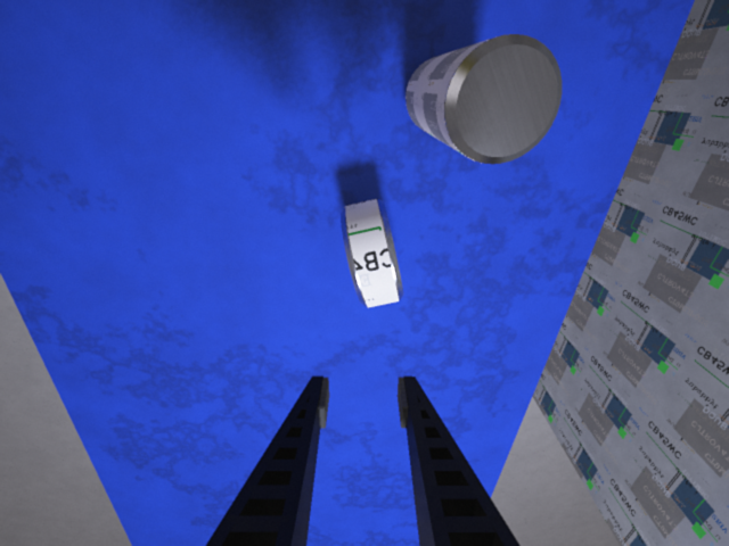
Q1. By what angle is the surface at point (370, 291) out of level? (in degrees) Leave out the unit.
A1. 15

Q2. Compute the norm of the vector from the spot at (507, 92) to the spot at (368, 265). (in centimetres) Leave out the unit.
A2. 13.4

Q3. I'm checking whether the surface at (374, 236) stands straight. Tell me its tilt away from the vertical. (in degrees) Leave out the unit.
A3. 48

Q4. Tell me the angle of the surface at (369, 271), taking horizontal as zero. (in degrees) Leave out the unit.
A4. 9

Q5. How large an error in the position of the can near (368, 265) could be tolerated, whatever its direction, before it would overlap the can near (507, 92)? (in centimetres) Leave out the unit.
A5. 5.9

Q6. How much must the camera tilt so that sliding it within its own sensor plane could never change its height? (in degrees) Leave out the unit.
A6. 28

